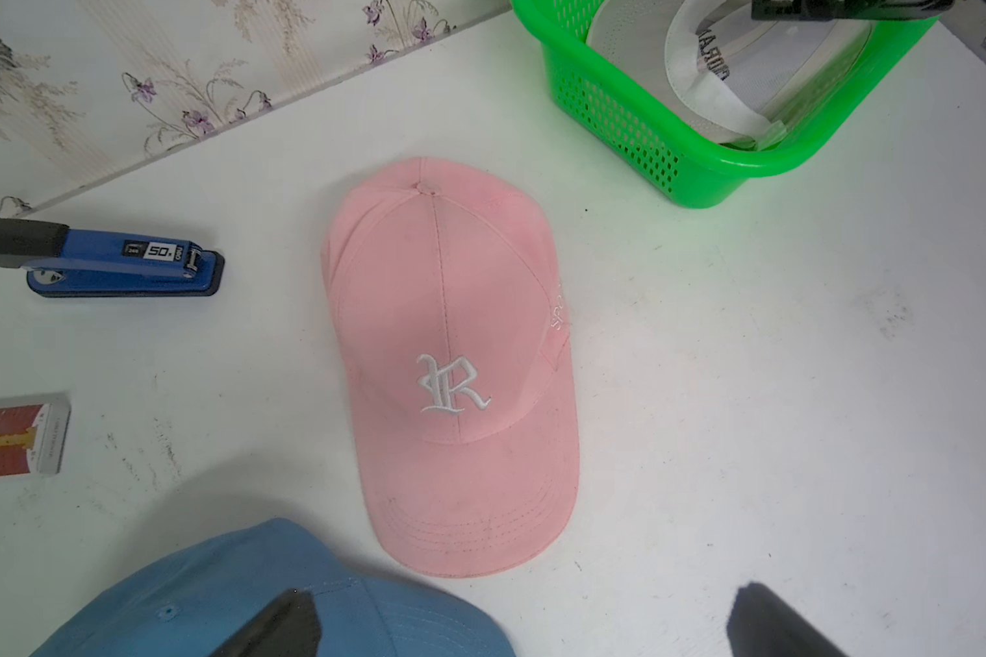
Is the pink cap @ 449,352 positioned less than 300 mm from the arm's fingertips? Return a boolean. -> True
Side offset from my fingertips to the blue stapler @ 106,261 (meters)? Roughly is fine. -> Left 0.31 m
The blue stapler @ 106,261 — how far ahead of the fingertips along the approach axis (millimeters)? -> Approximately 260 mm
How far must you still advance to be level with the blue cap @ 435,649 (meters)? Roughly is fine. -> Approximately 0.10 m
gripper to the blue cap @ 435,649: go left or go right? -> Left
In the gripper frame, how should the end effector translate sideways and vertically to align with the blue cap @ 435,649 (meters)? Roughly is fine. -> Left 0.05 m / down 0.18 m
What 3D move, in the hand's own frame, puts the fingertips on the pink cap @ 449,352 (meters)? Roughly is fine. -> Left 0.04 m / down 0.02 m / forward 0.16 m
